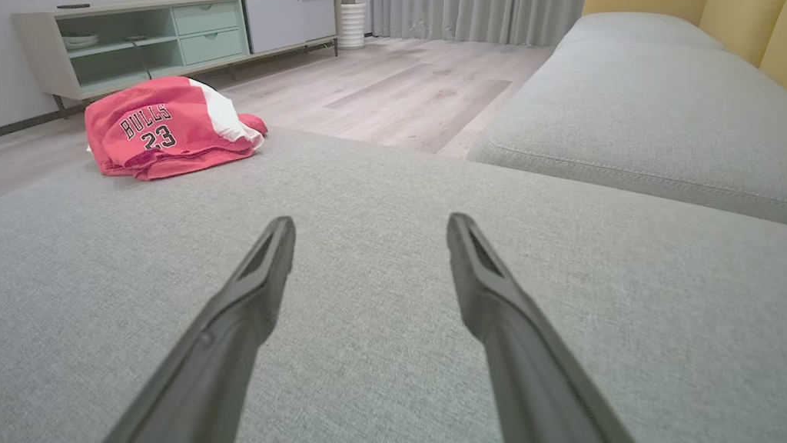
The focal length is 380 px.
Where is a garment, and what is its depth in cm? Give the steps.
Pixel: (165, 126)
Edges: (89, 144), (235, 111)
Size in pixels = sqrt((235 - 89)**2 + (144 - 111)**2) = 150 px
Physical size ~ 18.7 cm
Distance = focal length * physical size / size in pixels = 380 * 18.7 / 150 = 47.4 cm
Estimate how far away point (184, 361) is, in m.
0.065
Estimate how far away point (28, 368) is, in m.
0.224
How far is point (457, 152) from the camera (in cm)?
138.8
